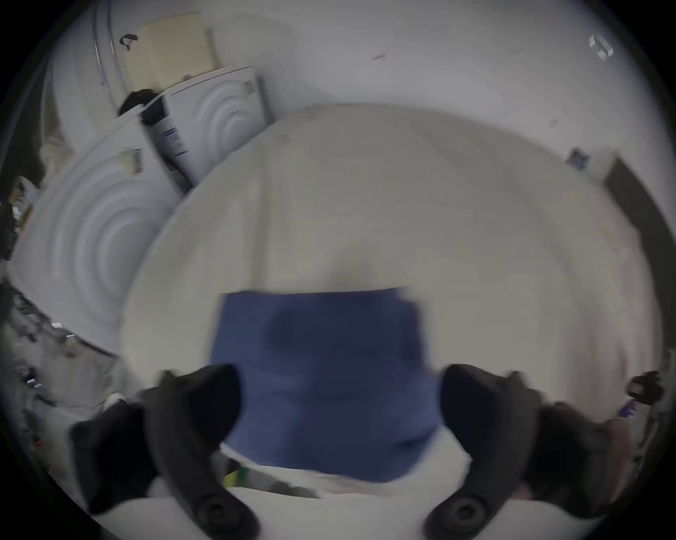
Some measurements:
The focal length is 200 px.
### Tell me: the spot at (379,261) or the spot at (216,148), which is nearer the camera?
the spot at (379,261)

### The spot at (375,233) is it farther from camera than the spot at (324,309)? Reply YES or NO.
YES

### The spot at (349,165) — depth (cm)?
approximately 41.0 centimeters

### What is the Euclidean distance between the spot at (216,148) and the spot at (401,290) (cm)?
approximately 84.0 centimeters

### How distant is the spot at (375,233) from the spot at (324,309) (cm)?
approximately 14.2 centimeters

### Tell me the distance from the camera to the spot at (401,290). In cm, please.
approximately 24.9 centimeters

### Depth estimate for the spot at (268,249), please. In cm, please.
approximately 29.9 centimeters

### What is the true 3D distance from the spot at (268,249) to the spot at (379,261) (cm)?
approximately 16.8 centimeters

